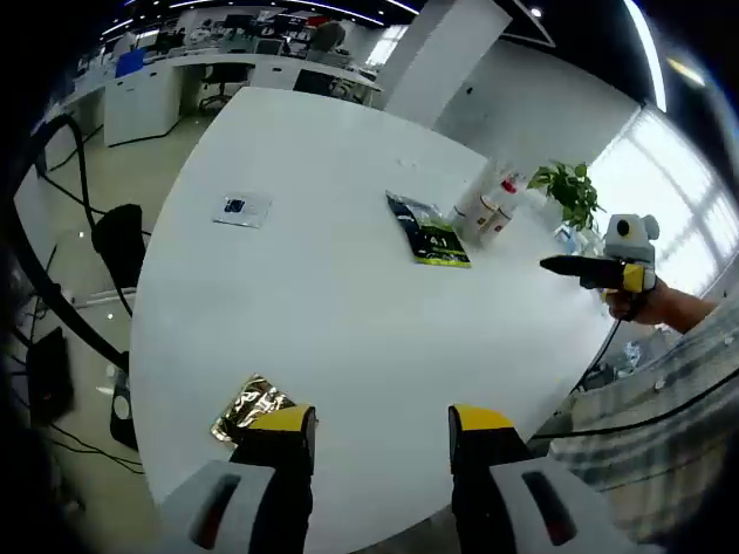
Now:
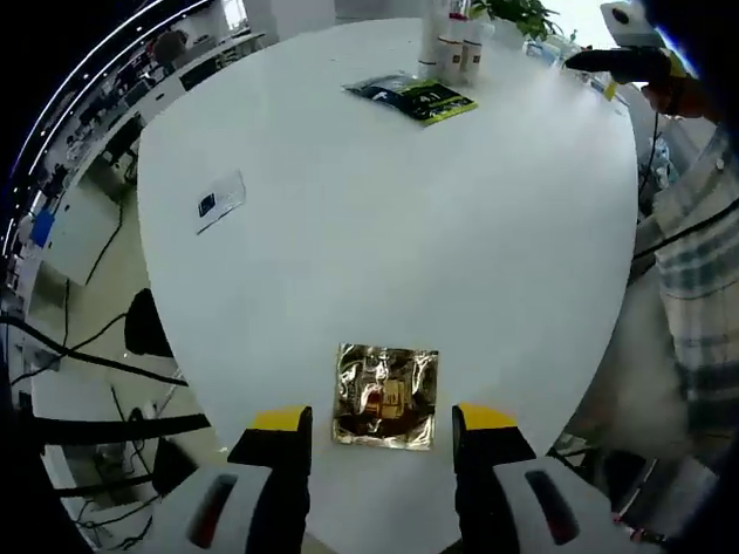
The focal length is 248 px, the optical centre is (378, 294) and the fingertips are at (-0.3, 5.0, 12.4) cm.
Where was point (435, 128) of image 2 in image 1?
[425, 268]
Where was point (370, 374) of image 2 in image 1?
[263, 405]
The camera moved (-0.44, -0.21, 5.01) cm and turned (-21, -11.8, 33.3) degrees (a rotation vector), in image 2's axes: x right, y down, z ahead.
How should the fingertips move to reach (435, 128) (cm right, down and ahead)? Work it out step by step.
Match in image 1: (425, 268)
Lens distortion: too large to triangulate
Estimated depth ~ 21.9 cm
Right of the camera ~ 6.1 cm
Down from the camera ~ -17.9 cm
Offset = (right, down, depth) - fingertips = (6.1, -17.9, 21.9) - (-0.3, 5.0, 12.4) = (6.4, -22.9, 9.5) cm
Would the fingertips close on that exact spot? no
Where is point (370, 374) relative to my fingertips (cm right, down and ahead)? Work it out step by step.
Match in image 1: (263, 405)
Lens distortion: too large to triangulate
Estimated depth ~ 14.5 cm
Right of the camera ~ -0.5 cm
Down from the camera ~ 4.9 cm
Offset = (right, down, depth) - fingertips = (-0.5, 4.9, 14.5) - (-0.3, 5.0, 12.4) = (-0.2, -0.1, 2.1) cm
Would the fingertips close on that exact spot? no
